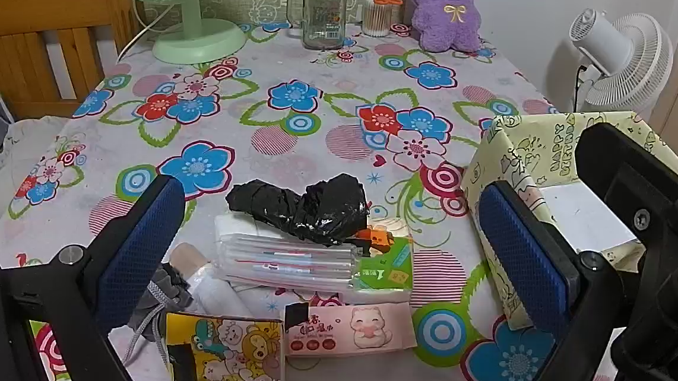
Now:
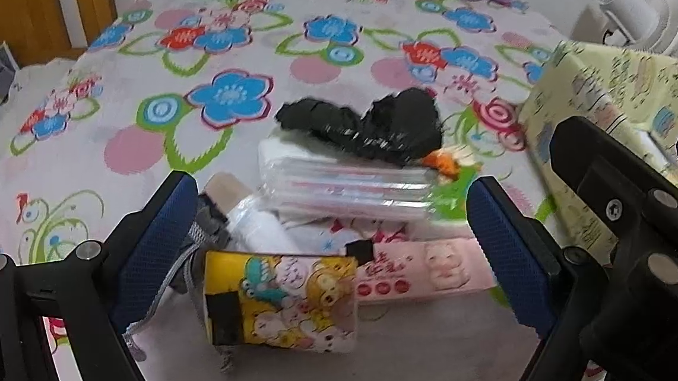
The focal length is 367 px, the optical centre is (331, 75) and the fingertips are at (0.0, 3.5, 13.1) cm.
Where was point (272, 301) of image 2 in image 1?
[216, 353]
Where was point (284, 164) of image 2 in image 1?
[232, 240]
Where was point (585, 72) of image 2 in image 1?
[512, 152]
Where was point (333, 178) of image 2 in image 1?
[271, 255]
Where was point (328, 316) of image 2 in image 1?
[260, 366]
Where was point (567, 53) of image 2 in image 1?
[500, 130]
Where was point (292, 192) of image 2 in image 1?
[235, 267]
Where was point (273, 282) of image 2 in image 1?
[217, 339]
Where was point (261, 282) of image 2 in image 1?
[208, 339]
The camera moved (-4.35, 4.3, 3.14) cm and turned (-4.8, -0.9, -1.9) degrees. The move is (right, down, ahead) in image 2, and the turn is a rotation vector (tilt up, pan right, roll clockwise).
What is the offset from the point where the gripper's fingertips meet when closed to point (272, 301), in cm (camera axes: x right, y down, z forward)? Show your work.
Match in image 1: (216, 353)
Lens distortion: too large to triangulate
Estimated depth ≈ 14.9 cm
Right of the camera ≈ -2.8 cm
Down from the camera ≈ 10.8 cm
Offset = (right, down, depth) − fingertips = (-2.8, 10.8, 14.9) − (0.0, 3.5, 13.1) = (-2.8, 7.3, 1.8) cm
Between the fingers? no
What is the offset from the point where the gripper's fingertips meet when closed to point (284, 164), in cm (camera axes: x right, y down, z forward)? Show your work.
Match in image 1: (232, 240)
Lens distortion: too large to triangulate
Estimated depth ≈ 21.6 cm
Right of the camera ≈ -2.8 cm
Down from the camera ≈ 5.4 cm
Offset = (right, down, depth) − fingertips = (-2.8, 5.4, 21.6) − (0.0, 3.5, 13.1) = (-2.8, 1.9, 8.5) cm
Between the fingers? no
